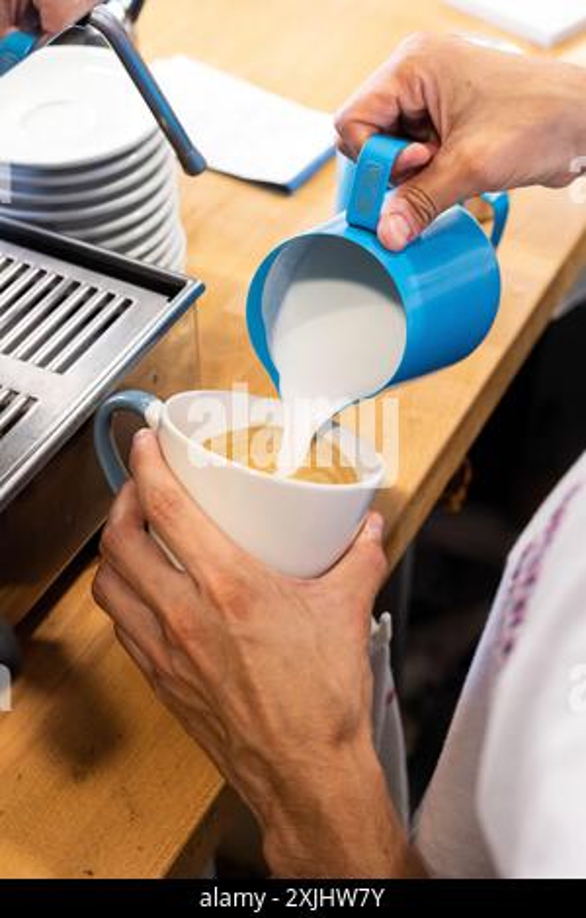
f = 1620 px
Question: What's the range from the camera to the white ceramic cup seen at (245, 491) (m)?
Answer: approximately 0.678 m

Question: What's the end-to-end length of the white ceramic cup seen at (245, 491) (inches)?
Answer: approximately 4.8 in

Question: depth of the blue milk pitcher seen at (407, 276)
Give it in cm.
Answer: approximately 74.0 cm

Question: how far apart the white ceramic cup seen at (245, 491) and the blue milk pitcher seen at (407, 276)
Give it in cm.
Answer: approximately 13.6 cm

